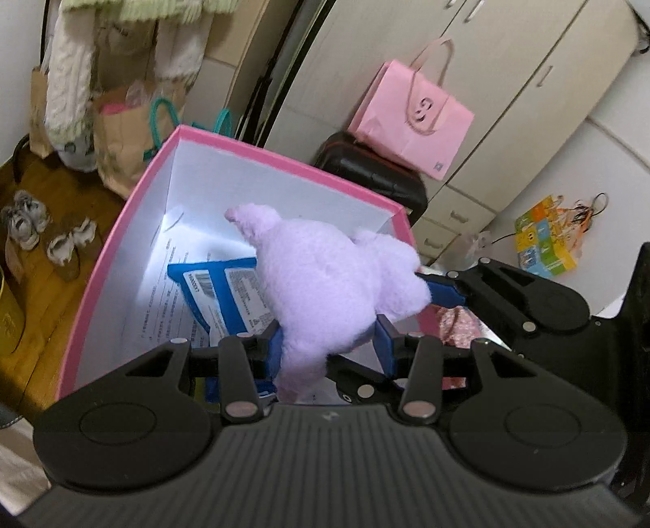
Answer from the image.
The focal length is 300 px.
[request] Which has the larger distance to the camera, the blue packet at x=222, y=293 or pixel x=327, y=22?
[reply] Pixel x=327, y=22.
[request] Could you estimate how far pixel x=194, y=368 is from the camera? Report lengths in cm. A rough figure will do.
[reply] About 8 cm.
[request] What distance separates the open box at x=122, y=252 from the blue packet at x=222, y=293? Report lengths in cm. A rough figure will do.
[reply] About 9 cm.
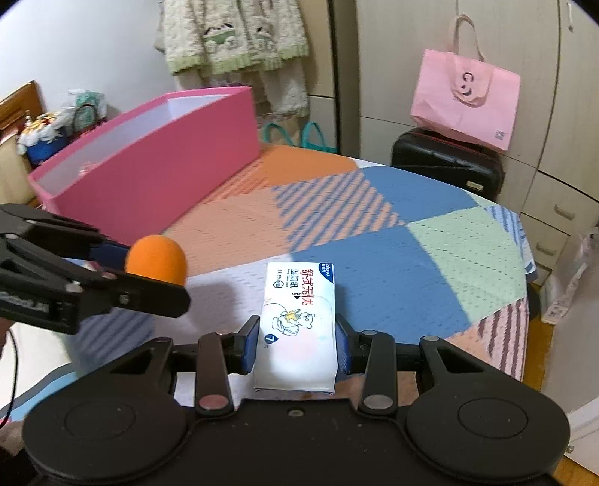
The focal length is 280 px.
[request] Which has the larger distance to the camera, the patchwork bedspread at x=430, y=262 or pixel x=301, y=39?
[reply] Pixel x=301, y=39.
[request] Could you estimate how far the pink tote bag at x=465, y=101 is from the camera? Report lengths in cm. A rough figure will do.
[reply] About 58 cm.
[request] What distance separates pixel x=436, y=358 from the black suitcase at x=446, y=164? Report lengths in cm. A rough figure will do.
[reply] About 76 cm.
